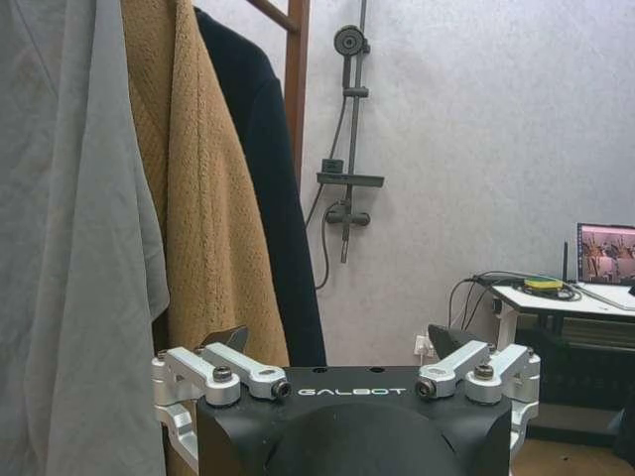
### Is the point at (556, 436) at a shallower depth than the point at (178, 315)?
no

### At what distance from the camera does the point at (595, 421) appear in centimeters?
146.7

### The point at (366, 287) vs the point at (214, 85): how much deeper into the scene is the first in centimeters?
143.3

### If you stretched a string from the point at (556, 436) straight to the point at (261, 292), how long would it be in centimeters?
167.5

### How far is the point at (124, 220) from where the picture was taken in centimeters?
24.6

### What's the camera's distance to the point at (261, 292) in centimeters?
34.2

